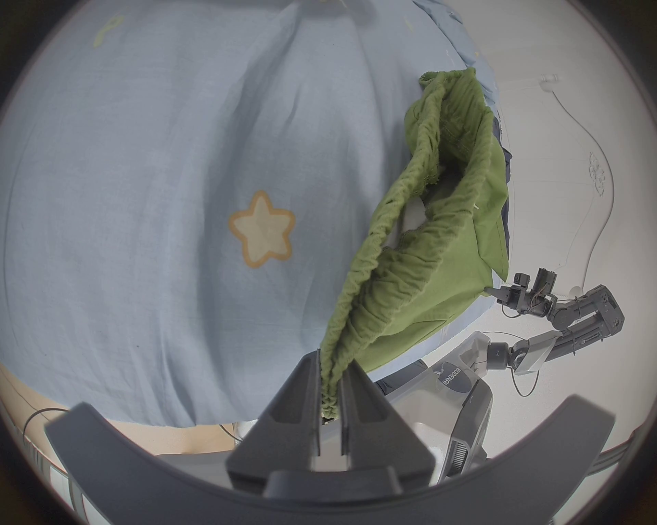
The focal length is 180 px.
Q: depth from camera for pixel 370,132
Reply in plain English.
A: From the viewpoint of this photo, pixel 370,132 is 120 mm away.
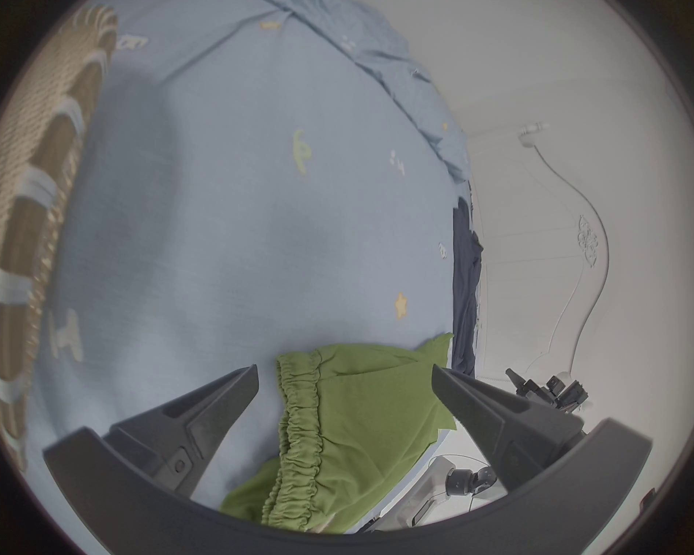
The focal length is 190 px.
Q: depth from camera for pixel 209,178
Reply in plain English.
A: From the viewpoint of this photo, pixel 209,178 is 102 mm away.
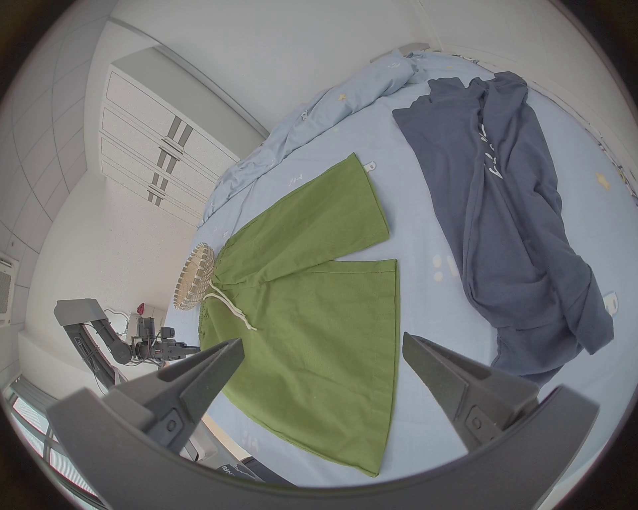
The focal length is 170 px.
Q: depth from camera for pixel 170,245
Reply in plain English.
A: From the viewpoint of this photo, pixel 170,245 is 2109 mm away.
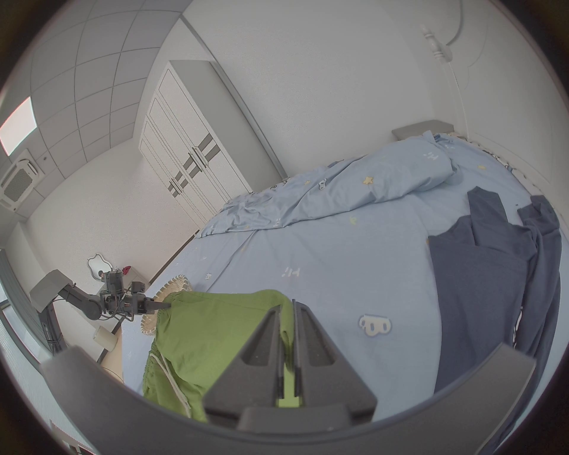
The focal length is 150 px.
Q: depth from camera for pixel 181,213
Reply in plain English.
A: From the viewpoint of this photo, pixel 181,213 is 2142 mm away.
